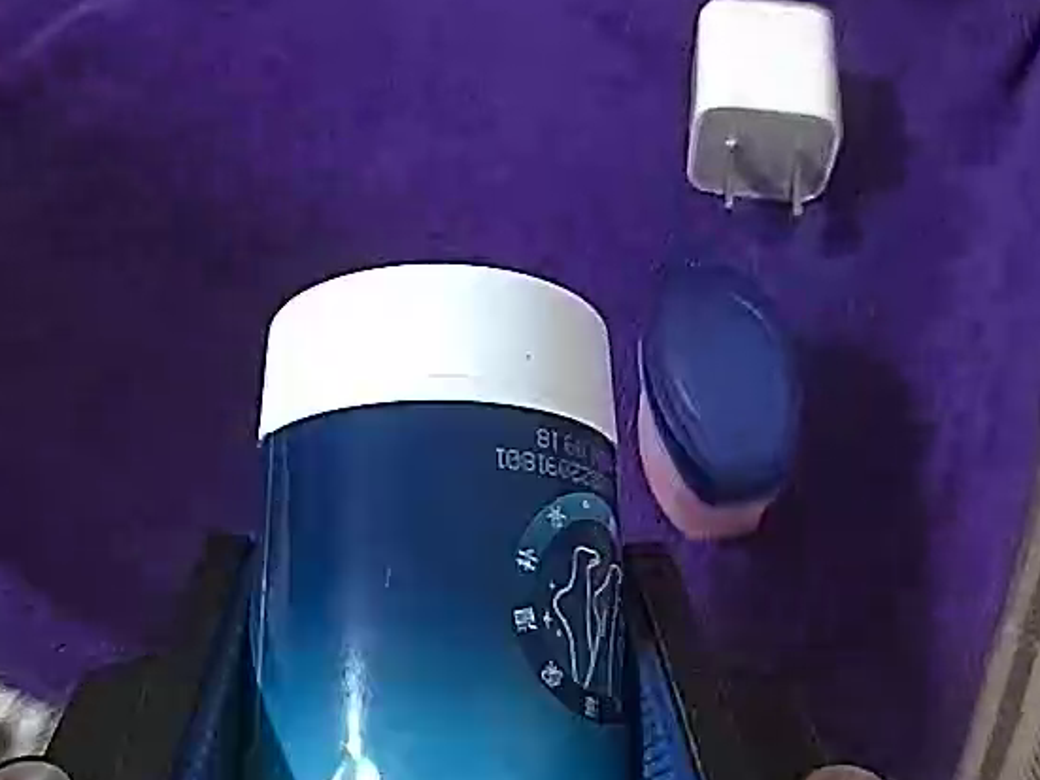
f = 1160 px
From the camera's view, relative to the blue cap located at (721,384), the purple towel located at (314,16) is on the left.
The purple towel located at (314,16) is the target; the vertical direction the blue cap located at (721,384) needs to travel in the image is up.
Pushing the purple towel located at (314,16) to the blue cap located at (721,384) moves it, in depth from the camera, closer
